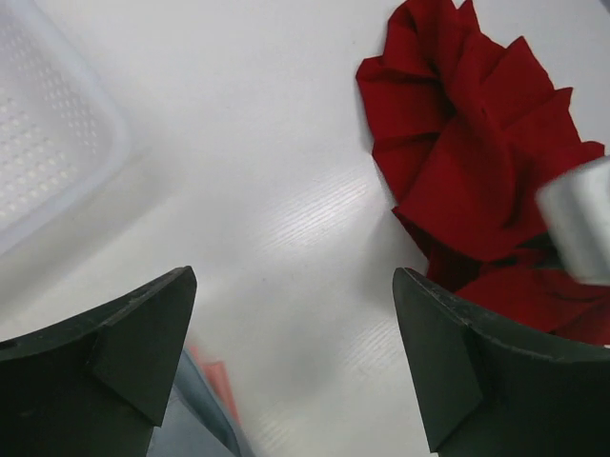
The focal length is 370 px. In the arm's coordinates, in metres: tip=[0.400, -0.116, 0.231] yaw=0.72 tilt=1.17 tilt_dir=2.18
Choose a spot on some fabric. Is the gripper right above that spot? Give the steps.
Fabric: pixel (189, 426)
Where the gripper would land: (245, 309)
Error right in the picture: about -0.042 m
Error up in the picture: about -0.088 m
Picture right, in the arm's axes = (cos(yaw), sin(yaw)) = (cos(0.72), sin(0.72)) = (0.752, 0.659)
Picture up, in the arm's axes = (-sin(yaw), cos(yaw)) = (-0.659, 0.752)
Move = error right * picture right + error up * picture up = -0.042 * (0.752, 0.659) + (-0.088) * (-0.659, 0.752) = (0.026, -0.094) m
Target = tip + move = (0.400, -0.116) + (0.026, -0.094) = (0.426, -0.210) m
Length of the move = sqrt(0.026^2 + (-0.094)^2) = 0.098 m
Lined up (within 0.02 m)? 0.098 >= 0.02, so no
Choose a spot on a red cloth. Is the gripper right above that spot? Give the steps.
Red cloth: pixel (471, 124)
Where the gripper would land: (245, 309)
Error right in the picture: about 0.238 m
Error up in the picture: about 0.203 m
Picture right, in the arm's axes = (cos(yaw), sin(yaw)) = (cos(0.72), sin(0.72)) = (0.752, 0.659)
Picture up, in the arm's axes = (-sin(yaw), cos(yaw)) = (-0.659, 0.752)
Move = error right * picture right + error up * picture up = 0.238 * (0.752, 0.659) + 0.203 * (-0.659, 0.752) = (0.045, 0.309) m
Target = tip + move = (0.400, -0.116) + (0.045, 0.309) = (0.445, 0.193) m
Length of the move = sqrt(0.045^2 + 0.309^2) = 0.312 m
Lined up (within 0.02 m)? 0.312 >= 0.02, so no
